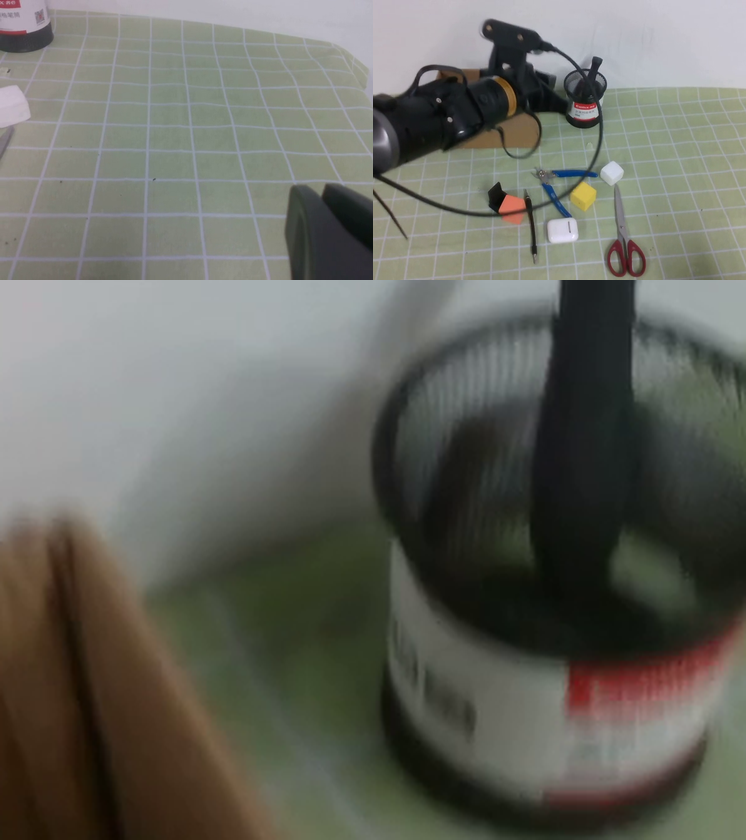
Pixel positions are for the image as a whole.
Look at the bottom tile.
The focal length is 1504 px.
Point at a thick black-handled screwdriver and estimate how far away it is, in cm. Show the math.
Position in the image: (590, 363)
Edges: (546, 382), (632, 390)
Size in the image = √((632 - 546)² + (390 - 382)²) = 86 px
True size ≈ 1.8 cm
Distance from the camera = focal length × true size / size in the image = 1504 × 1.8 / 86 = 31.5 cm
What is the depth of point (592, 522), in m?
0.324
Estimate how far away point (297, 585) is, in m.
0.397
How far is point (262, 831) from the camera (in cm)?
22.3
